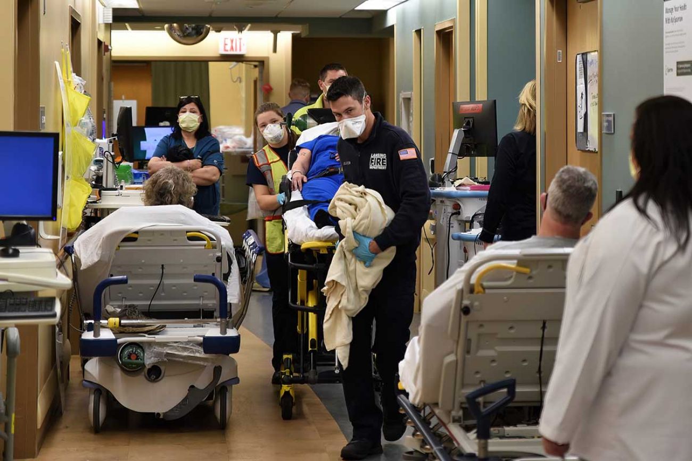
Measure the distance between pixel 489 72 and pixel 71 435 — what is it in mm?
4022

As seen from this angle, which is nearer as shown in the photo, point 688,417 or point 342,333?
point 688,417

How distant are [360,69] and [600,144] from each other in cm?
1038

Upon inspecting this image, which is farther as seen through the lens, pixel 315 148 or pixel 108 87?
pixel 108 87

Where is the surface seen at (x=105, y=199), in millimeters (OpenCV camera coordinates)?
(-1472, -192, 5965)

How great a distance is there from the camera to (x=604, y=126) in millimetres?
4613

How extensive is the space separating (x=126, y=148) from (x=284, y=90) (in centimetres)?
508

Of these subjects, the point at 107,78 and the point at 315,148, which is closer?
the point at 315,148

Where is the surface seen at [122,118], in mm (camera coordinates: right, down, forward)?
(-1698, -850, 7418)

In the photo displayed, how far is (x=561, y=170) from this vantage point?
8.85 ft

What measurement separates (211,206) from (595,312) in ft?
15.3

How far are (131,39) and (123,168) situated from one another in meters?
5.39

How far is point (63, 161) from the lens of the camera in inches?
200

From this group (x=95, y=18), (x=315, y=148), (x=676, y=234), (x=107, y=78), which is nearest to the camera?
(x=676, y=234)

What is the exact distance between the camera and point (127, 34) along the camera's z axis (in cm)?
1259

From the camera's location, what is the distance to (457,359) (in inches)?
110

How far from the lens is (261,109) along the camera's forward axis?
568 cm

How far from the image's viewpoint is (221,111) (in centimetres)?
1345

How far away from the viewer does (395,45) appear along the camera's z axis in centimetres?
1015

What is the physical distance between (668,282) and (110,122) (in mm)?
10349

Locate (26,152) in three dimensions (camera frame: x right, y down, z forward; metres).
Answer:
(-1.12, -0.27, 3.41)

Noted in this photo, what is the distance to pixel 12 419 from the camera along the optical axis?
3307 millimetres

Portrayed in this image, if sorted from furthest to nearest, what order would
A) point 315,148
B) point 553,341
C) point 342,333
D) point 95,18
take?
point 95,18 → point 315,148 → point 342,333 → point 553,341
